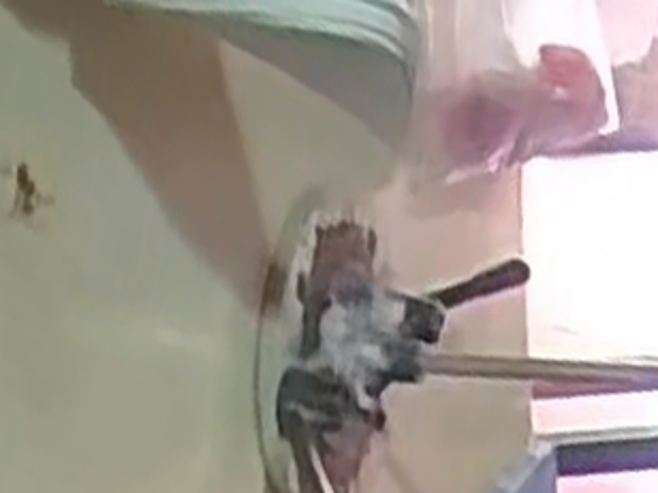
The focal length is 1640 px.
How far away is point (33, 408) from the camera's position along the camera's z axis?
656 mm

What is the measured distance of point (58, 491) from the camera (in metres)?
0.67

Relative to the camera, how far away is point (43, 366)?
0.66 metres

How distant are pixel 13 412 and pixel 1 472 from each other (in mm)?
24

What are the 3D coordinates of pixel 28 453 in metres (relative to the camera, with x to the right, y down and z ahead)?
(-0.119, 0.082, 0.658)

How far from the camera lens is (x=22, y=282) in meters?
0.64

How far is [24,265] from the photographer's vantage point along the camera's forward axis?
0.64 meters

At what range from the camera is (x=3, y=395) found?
2.076ft

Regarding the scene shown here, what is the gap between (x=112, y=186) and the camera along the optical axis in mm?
686

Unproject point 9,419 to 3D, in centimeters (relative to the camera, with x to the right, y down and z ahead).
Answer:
(-12.3, 6.7, 64.3)

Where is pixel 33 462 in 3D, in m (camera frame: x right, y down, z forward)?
(-0.117, 0.086, 0.660)

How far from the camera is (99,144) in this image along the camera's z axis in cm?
67.5

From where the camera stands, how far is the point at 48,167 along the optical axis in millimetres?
643
